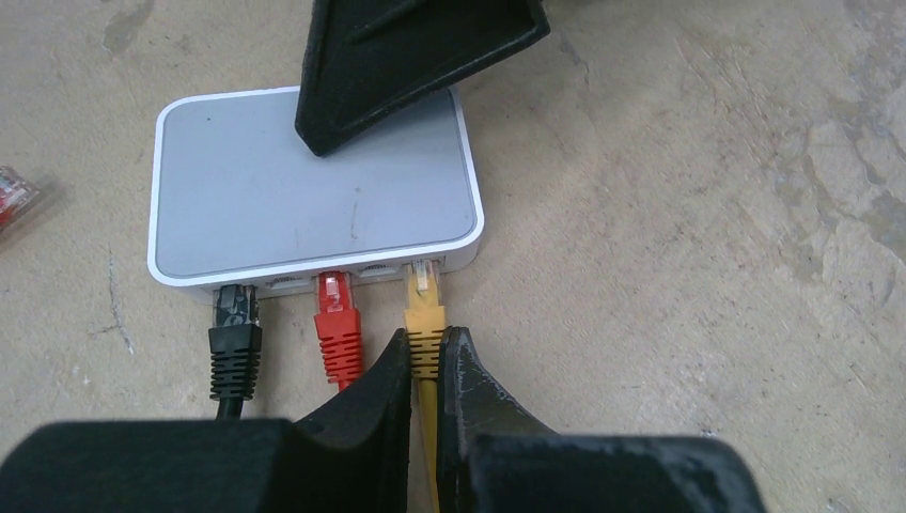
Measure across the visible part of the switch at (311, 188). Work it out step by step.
Physical size ≈ 10.1 cm
Edge pixels: (150, 204), (474, 172)
Apparent size = √((474 - 150)² + (204 - 172)²) = 326 px
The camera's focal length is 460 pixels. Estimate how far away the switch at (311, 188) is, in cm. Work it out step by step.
Distance = focal length × physical size / apparent size = 460 × 10.1 / 326 = 14.3 cm
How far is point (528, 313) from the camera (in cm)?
16.3
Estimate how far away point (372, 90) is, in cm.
13.7
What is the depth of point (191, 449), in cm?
3.2
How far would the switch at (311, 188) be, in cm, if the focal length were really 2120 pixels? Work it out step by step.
Distance = focal length × physical size / apparent size = 2120 × 10.1 / 326 = 65.7 cm
